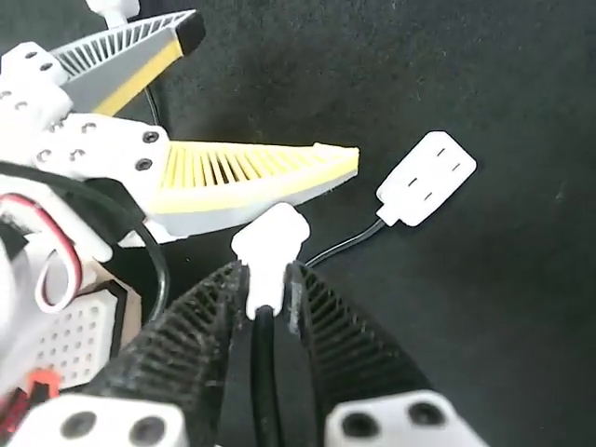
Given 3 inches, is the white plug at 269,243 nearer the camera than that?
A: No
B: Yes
A
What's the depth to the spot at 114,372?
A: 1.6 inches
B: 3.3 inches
B
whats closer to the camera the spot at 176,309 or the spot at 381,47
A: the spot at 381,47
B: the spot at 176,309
B
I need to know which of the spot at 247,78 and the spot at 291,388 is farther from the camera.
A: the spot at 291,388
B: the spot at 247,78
A
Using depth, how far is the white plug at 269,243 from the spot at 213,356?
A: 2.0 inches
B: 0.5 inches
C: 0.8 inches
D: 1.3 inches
A
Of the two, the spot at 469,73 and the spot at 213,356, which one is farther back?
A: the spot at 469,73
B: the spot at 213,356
A
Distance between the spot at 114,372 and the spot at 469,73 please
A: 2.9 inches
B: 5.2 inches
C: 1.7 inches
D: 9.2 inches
D
